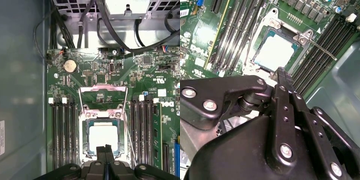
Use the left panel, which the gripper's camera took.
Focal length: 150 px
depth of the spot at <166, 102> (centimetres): 23.0
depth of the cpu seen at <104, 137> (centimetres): 22.5
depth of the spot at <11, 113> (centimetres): 15.2
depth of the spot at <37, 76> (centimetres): 21.8
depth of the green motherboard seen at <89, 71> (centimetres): 24.0
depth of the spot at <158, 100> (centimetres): 23.1
